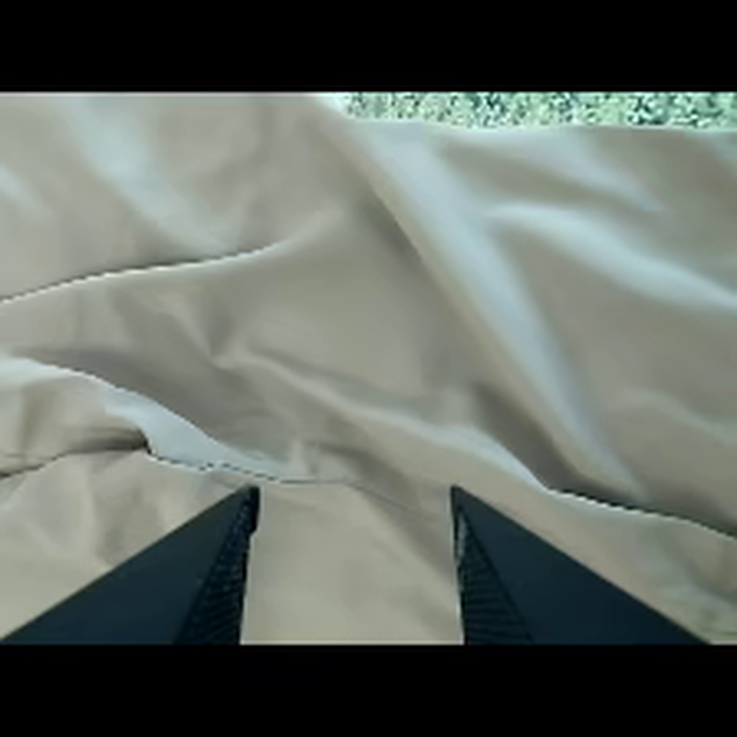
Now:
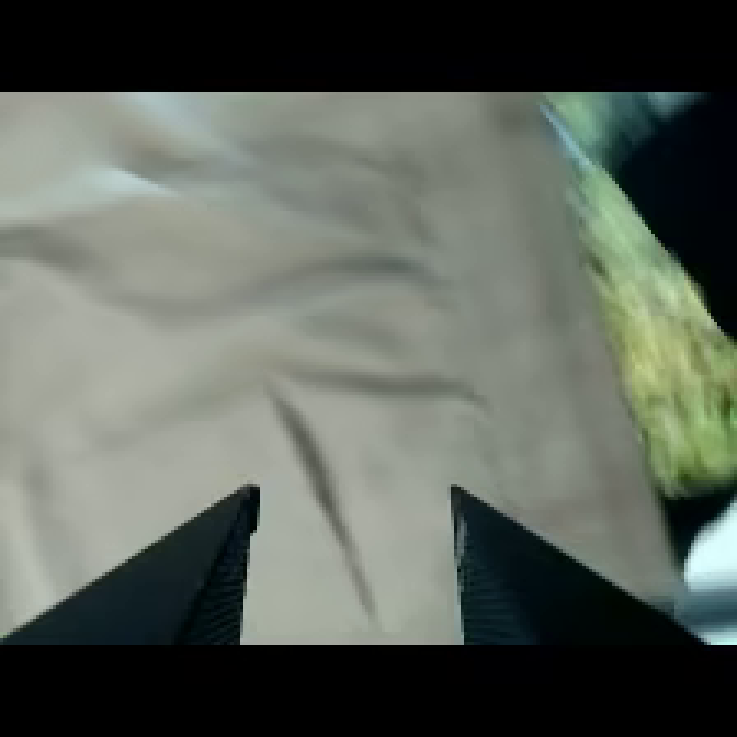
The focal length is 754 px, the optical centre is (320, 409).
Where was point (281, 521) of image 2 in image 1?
out of view
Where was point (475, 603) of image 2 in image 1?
on the gripper
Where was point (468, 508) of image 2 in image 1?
on the gripper
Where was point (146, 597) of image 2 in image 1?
on the gripper
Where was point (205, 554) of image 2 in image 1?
on the gripper
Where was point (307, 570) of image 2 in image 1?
out of view
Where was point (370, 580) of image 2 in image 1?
out of view
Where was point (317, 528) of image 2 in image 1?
out of view
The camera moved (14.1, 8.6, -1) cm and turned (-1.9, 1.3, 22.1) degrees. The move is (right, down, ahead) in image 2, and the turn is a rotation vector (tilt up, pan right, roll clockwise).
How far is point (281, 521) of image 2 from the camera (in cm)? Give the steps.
In image 1: out of view, so can't triangulate
Depth by eye ≈ 35.0 cm
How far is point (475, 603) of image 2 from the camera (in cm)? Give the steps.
In image 1: it moves with the camera, so can't triangulate
Depth by eye ≈ 14.6 cm
